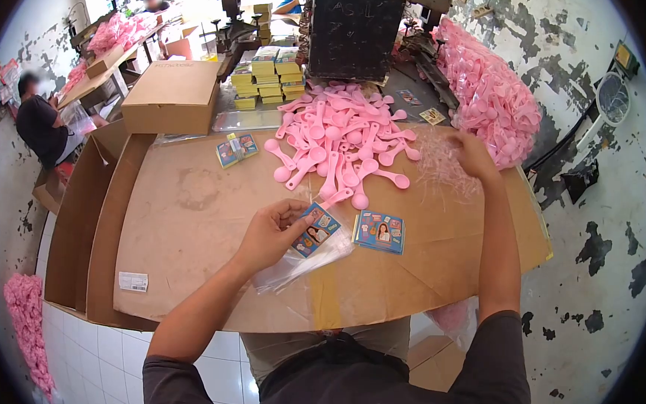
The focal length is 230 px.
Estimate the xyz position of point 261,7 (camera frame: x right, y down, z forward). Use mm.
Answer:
(-231, -750, 620)

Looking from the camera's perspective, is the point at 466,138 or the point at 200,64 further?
the point at 200,64

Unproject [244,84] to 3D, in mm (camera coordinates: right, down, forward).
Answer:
(-212, -318, 535)

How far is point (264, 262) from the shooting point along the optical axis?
12.67 inches

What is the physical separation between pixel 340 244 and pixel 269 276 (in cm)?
14.3

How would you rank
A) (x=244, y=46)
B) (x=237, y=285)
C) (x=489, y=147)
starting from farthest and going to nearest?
(x=244, y=46) > (x=489, y=147) > (x=237, y=285)

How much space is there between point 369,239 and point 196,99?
50.9cm

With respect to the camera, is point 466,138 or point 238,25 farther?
point 238,25

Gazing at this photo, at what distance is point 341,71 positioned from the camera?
1.640 feet

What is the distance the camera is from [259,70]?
501mm

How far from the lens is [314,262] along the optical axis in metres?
0.402

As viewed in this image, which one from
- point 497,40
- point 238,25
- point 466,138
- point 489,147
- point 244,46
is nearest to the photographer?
point 466,138

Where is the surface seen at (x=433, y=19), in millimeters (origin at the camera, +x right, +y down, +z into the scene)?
(402, -642, 547)

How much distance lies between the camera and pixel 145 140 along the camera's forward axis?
1.678 ft

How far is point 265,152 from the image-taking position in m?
0.508

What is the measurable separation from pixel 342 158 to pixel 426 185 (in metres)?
0.207

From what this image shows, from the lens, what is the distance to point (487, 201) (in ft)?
1.176

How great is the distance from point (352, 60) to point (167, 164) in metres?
0.531

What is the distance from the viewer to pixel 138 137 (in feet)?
1.673

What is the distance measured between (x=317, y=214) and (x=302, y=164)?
0.153m

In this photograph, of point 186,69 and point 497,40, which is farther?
point 497,40

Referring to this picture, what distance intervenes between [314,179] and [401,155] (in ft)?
0.742

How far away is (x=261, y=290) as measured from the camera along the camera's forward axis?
370 mm
